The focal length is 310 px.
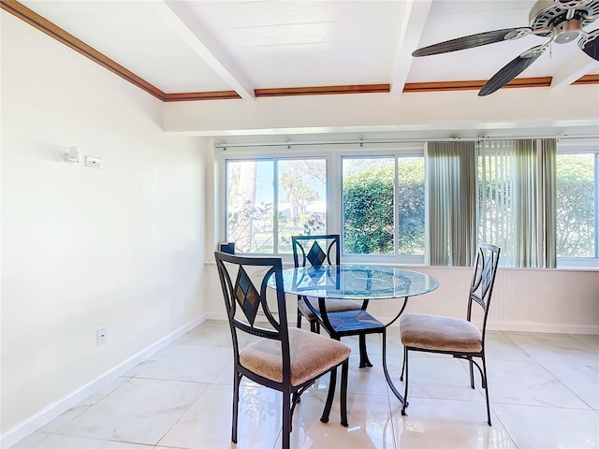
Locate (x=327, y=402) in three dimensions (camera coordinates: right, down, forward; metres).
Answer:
(0.16, 1.06, 1.84)

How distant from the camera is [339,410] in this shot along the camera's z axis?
1963 mm

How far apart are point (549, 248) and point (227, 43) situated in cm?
361

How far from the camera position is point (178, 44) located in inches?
80.8

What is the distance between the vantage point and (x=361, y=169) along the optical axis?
12.2 ft

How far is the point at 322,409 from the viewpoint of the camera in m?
1.98

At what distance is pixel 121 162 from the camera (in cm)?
240

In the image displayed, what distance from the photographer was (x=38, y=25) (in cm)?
176

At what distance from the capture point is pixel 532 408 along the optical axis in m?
1.97

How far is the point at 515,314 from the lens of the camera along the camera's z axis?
3348 millimetres

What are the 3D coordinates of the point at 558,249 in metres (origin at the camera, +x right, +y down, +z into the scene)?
(2.85, 0.27, 3.42)

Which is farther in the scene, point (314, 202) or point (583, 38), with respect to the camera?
point (314, 202)

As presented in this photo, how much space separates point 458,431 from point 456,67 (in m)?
2.46

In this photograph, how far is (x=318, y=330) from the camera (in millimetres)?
2654

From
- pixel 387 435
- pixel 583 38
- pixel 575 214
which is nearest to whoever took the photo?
pixel 583 38

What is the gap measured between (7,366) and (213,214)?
7.75ft

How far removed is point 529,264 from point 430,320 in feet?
6.28

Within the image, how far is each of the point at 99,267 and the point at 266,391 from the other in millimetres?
1471

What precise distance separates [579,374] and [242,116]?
348cm

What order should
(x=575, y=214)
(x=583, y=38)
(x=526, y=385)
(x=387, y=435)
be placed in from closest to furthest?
1. (x=583, y=38)
2. (x=387, y=435)
3. (x=526, y=385)
4. (x=575, y=214)

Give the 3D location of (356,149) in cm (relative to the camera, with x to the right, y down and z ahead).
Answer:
(66, -87, 360)

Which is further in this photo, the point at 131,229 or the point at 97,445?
the point at 131,229
